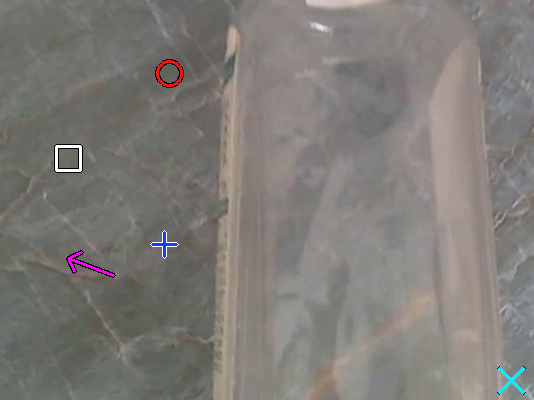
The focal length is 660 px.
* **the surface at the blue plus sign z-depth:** 19.1cm
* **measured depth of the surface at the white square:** 19.3cm
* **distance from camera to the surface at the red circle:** 19.8cm
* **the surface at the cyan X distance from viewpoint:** 19.4cm
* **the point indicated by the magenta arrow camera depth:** 18.9cm
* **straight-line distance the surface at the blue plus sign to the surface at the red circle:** 5.1cm
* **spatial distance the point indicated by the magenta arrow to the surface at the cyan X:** 13.1cm
